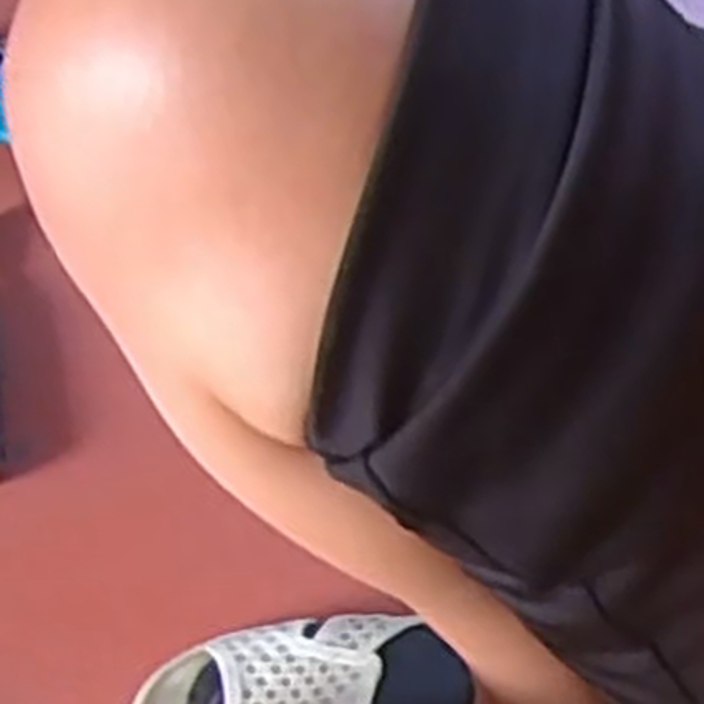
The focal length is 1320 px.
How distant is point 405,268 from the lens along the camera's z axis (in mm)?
255

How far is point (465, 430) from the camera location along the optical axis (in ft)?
0.878

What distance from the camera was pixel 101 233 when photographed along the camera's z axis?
27.3 centimetres

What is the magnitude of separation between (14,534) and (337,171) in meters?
0.476

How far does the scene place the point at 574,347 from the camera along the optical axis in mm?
263

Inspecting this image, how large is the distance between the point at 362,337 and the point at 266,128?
44 mm

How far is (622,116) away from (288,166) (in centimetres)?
7.1

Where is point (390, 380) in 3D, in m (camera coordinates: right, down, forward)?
(0.008, 0.006, 0.264)

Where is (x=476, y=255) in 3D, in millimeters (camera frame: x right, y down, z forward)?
(24, -18, 255)

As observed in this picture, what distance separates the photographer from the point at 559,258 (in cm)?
25.4

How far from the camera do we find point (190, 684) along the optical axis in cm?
60.5

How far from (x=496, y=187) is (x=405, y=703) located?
356 mm

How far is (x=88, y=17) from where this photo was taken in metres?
0.248

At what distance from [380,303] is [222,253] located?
32mm

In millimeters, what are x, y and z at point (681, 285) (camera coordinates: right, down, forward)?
(69, -14, 273)

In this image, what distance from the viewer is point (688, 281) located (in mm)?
273

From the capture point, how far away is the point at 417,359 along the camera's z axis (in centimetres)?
26.3
